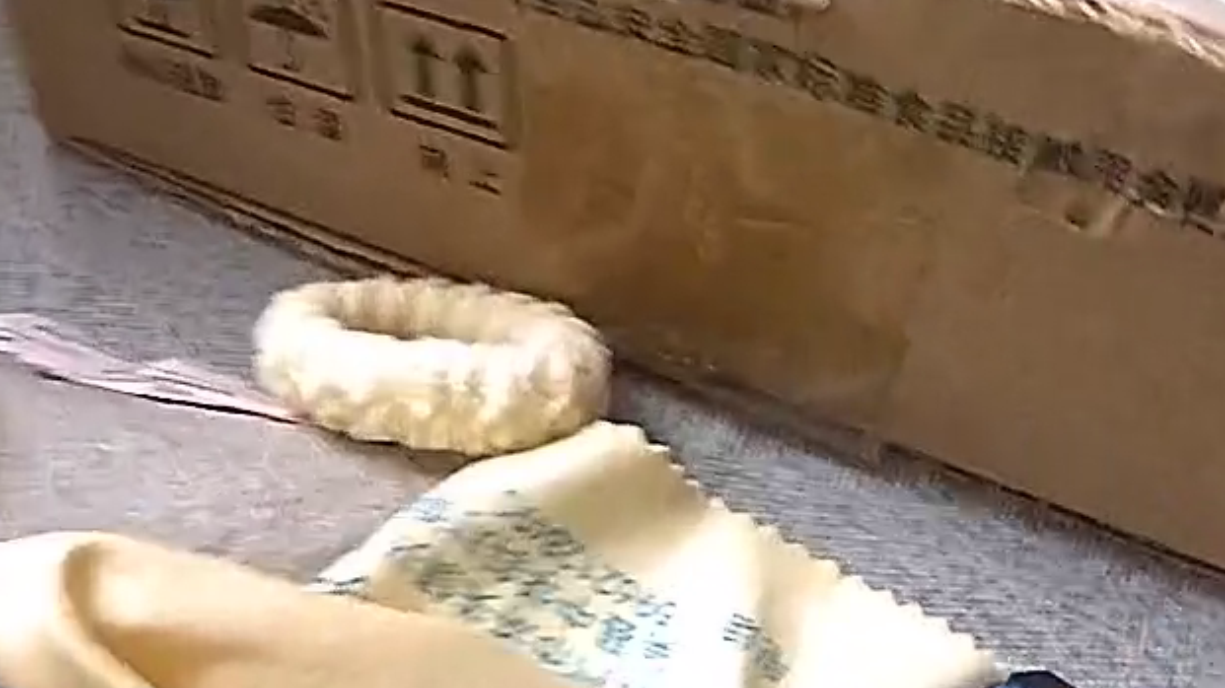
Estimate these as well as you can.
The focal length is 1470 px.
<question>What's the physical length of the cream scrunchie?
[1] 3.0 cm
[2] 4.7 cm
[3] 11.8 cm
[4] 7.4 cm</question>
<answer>2</answer>
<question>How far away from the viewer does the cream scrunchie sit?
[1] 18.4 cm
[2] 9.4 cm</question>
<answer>1</answer>
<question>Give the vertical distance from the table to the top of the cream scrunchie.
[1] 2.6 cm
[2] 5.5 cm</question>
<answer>1</answer>
